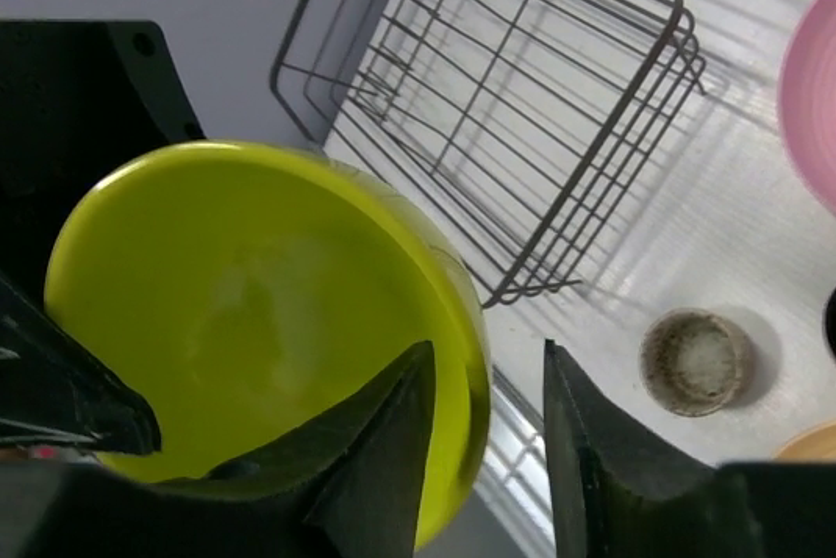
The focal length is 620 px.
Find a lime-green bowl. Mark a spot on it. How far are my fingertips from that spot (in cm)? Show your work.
Where the fingertips would meet: pixel (487, 356), depth: about 14.9 cm
Lime-green bowl: pixel (244, 282), depth: about 17.6 cm
Forward = object depth - fingertip depth = 17.6 - 14.9 = 2.7 cm
Right of the fingertips: about -7.1 cm
Down from the fingertips: about -1.8 cm
Total distance = sqrt(forward^2 + right^2 + down^2) = sqrt(2.7^2 + (-7.1)^2 + (-1.8)^2) = 7.8 cm
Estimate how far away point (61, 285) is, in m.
0.146
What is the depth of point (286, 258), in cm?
17.1
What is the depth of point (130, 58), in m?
0.201
